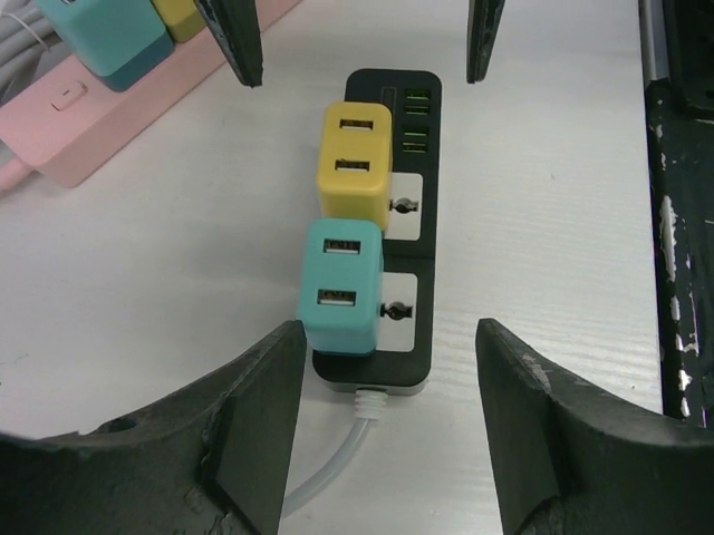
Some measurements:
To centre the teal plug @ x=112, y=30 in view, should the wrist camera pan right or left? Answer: left
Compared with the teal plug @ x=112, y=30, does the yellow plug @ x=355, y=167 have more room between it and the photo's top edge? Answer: yes
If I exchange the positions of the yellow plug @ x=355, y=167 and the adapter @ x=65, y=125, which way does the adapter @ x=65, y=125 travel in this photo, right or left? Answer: right
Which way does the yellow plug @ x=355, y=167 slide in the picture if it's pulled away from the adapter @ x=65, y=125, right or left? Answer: right
